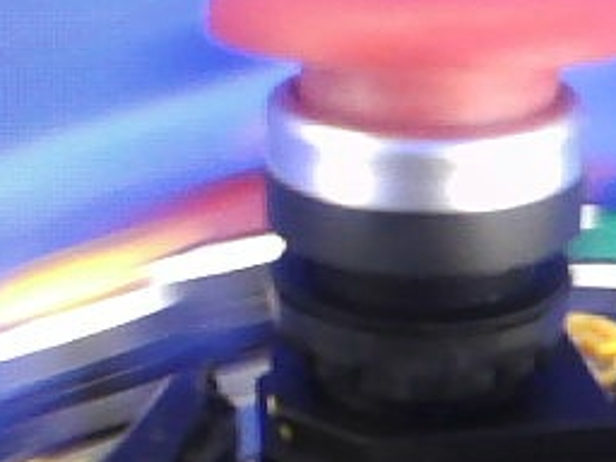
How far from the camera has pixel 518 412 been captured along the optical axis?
0.352ft

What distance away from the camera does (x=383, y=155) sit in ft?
0.315

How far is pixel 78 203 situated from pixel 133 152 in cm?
1.7

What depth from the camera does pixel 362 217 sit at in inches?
3.89

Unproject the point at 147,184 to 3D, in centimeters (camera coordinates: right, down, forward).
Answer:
(-3.7, -1.1, 28.0)

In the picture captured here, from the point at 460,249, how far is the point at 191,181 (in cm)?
18.8

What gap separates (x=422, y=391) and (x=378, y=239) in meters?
0.015

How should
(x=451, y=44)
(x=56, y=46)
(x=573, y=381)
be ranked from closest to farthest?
(x=451, y=44), (x=573, y=381), (x=56, y=46)

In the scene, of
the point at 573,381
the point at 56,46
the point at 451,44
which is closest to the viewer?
the point at 451,44

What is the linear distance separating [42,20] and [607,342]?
16.9cm

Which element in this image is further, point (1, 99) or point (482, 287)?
point (1, 99)

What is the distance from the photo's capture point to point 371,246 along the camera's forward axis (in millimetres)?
99

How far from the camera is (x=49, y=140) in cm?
27.9

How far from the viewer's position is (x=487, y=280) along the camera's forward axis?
0.102 m

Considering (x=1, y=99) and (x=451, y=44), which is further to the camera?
(x=1, y=99)

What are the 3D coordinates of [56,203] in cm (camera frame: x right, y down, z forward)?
(-5.7, -0.6, 27.7)

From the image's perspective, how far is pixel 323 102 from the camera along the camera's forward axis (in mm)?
101

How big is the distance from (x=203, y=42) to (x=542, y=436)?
191 millimetres

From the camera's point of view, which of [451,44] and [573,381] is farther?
[573,381]

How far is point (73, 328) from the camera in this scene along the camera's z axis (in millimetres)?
272

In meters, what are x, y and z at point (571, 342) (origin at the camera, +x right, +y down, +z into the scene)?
(0.027, 0.012, 0.121)

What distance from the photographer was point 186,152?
0.282m

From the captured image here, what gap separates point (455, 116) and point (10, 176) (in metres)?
0.196
